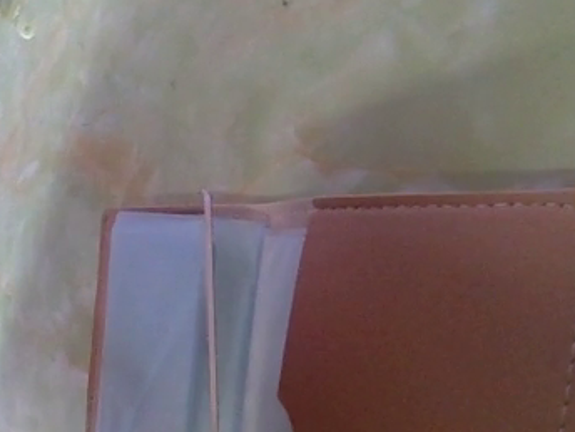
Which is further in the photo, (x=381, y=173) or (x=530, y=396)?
(x=381, y=173)

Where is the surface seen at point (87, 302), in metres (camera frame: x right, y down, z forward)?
(-0.073, 0.031, 0.232)

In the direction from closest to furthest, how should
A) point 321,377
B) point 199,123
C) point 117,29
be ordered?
point 321,377, point 199,123, point 117,29

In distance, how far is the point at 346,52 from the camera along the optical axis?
150 millimetres

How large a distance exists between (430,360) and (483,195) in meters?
0.028

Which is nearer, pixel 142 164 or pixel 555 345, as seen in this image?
pixel 555 345

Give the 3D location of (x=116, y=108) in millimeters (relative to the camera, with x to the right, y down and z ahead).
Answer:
(-63, -40, 239)

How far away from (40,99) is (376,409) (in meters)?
0.253

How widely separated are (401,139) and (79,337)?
0.498ft

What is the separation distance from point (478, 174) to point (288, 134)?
55mm

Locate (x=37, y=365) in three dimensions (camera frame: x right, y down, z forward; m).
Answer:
(-0.105, 0.062, 0.258)

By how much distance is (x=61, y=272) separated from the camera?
25.5 cm

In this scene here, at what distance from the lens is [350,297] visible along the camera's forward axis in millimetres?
122

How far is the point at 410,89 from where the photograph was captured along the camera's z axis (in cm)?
13.4

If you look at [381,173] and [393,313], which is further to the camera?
[381,173]

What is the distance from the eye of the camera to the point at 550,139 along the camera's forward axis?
0.110m

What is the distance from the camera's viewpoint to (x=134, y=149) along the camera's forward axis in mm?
223

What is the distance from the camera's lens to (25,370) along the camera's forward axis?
0.886 ft

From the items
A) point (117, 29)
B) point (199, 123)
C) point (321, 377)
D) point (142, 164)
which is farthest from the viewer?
point (117, 29)

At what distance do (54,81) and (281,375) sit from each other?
21.9cm

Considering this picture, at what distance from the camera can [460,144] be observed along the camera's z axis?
0.403 ft

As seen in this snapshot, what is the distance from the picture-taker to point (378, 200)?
0.126 meters

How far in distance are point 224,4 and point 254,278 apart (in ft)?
0.309
